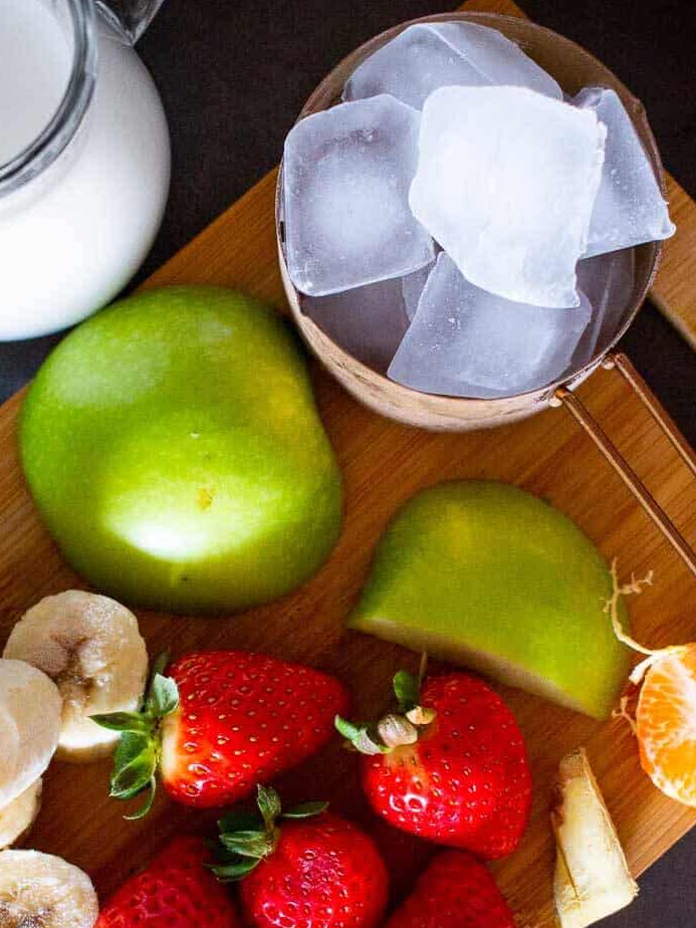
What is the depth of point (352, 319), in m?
0.27
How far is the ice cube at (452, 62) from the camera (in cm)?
25.6
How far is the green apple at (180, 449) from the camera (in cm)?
27.5
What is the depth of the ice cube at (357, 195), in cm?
25.5
